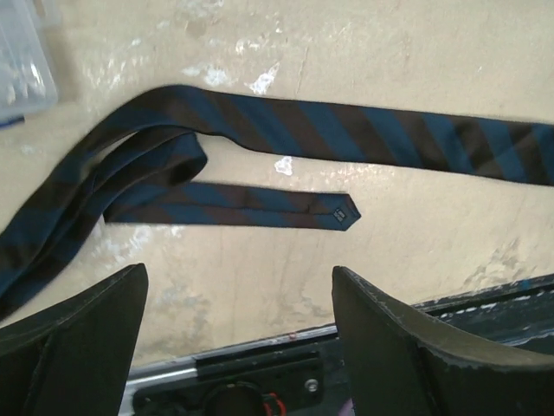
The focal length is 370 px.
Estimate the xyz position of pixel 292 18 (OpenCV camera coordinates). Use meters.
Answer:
(0.011, -0.142, 0.282)

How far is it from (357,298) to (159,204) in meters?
0.23

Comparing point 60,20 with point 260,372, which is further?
point 260,372

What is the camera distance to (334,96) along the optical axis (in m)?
0.31

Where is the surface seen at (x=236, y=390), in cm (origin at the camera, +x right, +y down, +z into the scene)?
(-4.1, 18.5, 37.5)

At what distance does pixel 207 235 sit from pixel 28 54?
0.18 metres

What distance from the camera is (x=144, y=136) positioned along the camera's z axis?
0.904 feet

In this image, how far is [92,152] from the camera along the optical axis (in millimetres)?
270

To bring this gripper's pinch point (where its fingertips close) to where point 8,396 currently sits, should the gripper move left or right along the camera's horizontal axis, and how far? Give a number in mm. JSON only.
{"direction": "left", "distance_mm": 31}

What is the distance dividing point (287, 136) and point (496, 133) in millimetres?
203

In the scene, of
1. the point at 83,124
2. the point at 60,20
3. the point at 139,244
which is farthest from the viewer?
the point at 139,244

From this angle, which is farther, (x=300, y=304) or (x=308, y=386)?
(x=308, y=386)

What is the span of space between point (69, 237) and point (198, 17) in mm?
196

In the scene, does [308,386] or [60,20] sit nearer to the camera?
[60,20]

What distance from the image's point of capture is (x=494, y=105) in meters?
0.35

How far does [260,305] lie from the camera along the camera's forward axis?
370 mm

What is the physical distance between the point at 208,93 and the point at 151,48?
51 mm

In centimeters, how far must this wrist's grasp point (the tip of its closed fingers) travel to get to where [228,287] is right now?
21.4

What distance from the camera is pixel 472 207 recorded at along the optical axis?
389 mm

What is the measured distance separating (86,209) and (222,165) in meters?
0.11

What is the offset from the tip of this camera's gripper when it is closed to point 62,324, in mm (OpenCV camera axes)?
(-34, 2, -65)

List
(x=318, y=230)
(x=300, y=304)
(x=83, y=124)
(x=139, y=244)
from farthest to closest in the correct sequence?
(x=300, y=304) → (x=318, y=230) → (x=139, y=244) → (x=83, y=124)

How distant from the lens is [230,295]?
14.03 inches

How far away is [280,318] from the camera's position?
0.38m

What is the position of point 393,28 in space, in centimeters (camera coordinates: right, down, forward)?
(9.2, -14.3, 30.3)

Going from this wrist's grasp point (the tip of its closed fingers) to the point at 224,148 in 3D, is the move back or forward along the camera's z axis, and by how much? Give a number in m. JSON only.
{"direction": "forward", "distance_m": 0.157}

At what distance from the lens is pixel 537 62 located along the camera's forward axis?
34.6 cm
